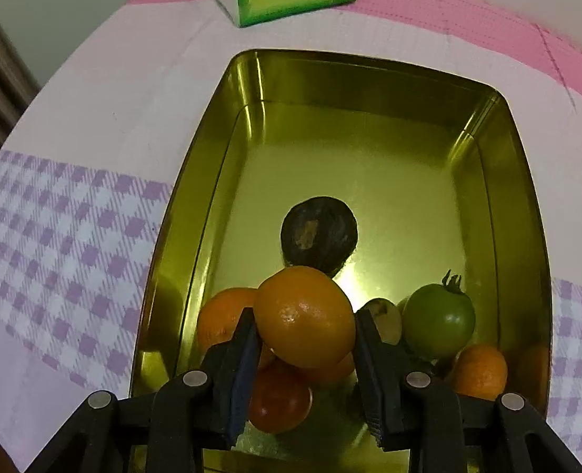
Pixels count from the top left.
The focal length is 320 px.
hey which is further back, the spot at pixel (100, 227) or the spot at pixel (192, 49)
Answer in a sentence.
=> Between the spot at pixel (100, 227) and the spot at pixel (192, 49), the object deeper in the scene is the spot at pixel (192, 49).
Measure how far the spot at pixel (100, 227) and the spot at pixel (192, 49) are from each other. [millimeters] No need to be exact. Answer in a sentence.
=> In the real scene, the spot at pixel (100, 227) and the spot at pixel (192, 49) are separated by 180 mm, point to point.
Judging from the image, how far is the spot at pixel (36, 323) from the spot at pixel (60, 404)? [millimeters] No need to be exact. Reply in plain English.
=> Straight-line distance, the spot at pixel (36, 323) to the spot at pixel (60, 404): 56 mm.
